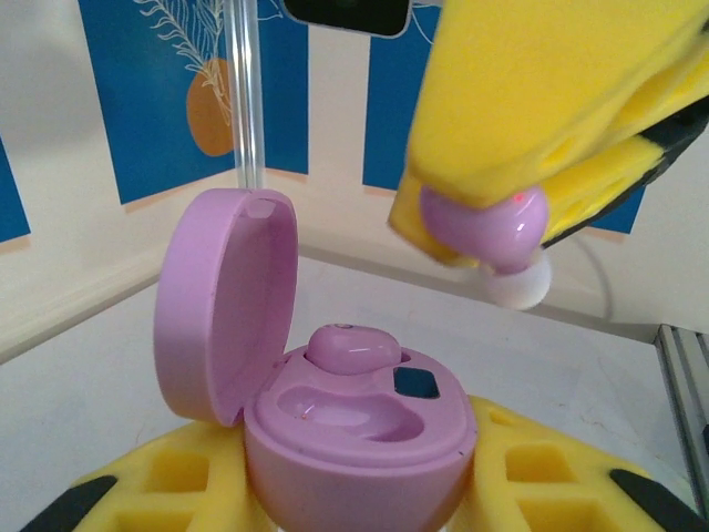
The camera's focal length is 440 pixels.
Estimate, in the real 3D scene, the distance from the spot at <435, 343> to the spot at <540, 355>.
It's about 13.2 cm.
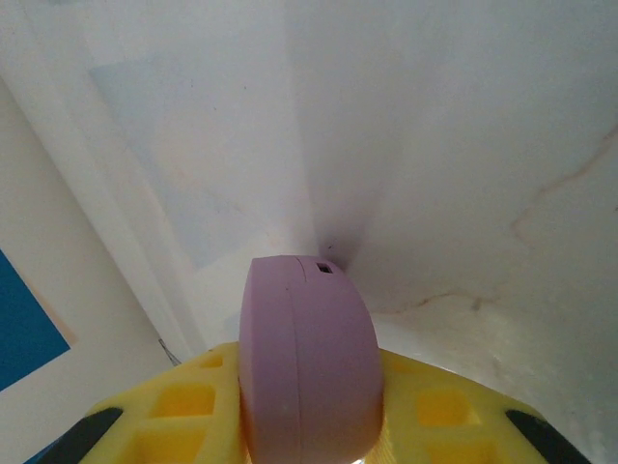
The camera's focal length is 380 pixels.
Estimate, in the real 3D scene, the distance from the spot at <481, 109> to the spot at <323, 92>.
It's about 3.4 cm.
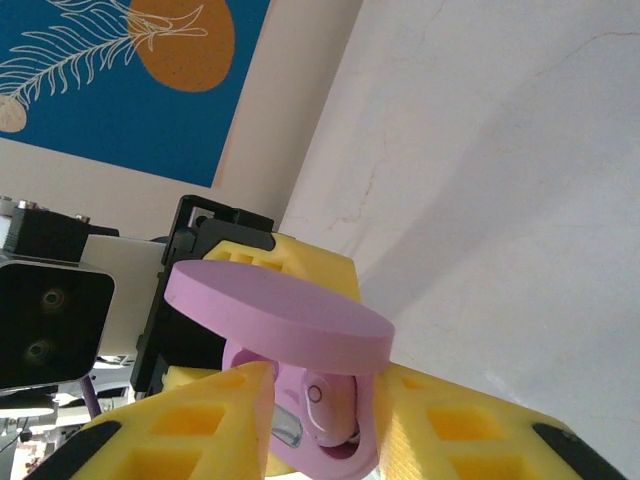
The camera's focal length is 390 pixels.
Estimate, in the real 3D scene, the distance from the spot at <575, 176> to the spot at <440, 422>.
It's about 33.9 cm.
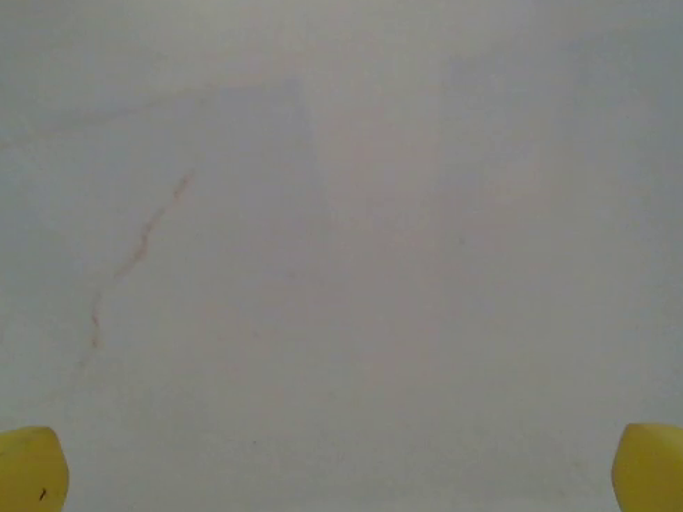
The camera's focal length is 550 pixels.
Estimate, in the real 3D scene, the distance from the spot at <324, 230> to the spot at <333, 195>.
It's about 1.8 cm.
